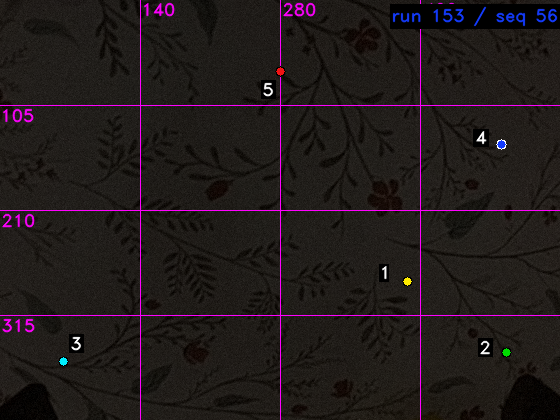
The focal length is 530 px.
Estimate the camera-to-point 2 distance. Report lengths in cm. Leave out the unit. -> 29.7
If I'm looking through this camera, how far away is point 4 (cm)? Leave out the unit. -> 26.0
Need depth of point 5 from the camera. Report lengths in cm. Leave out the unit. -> 22.3
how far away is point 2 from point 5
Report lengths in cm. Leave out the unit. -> 21.4
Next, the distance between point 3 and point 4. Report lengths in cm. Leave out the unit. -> 24.3
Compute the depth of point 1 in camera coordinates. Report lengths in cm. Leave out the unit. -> 26.5
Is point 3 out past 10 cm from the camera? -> Yes.
